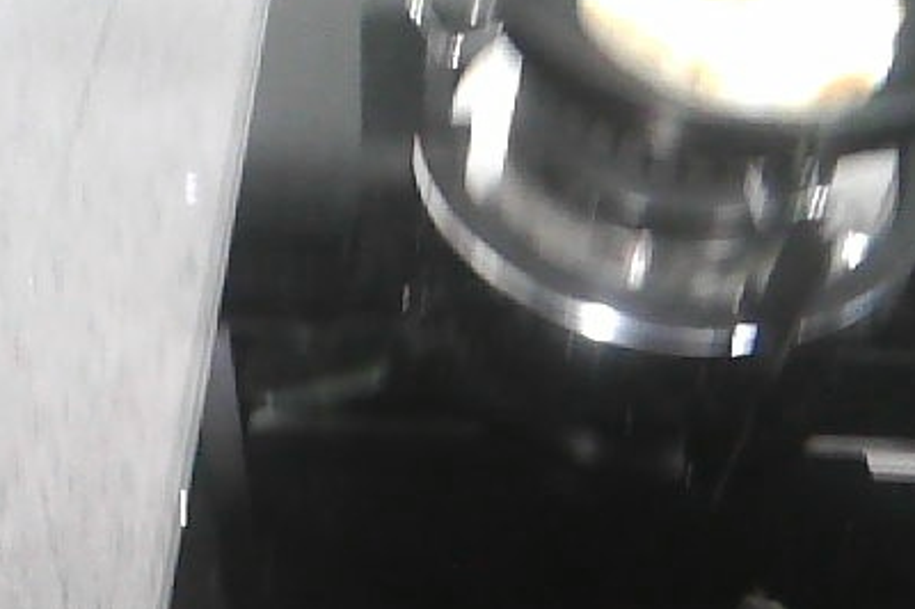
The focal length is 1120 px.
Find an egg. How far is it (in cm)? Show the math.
Position in the image: (765, 37)
Endpoints: (591, 38), (895, 38)
Span in the image = 895 - 591 = 304 px
Actual span: about 8.8 cm
Depth = focal length * actual span / span in the image = 1120 * 8.8 / 304 = 32.4 cm
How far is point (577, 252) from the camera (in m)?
0.35
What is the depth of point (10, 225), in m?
0.37
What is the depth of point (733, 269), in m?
0.35
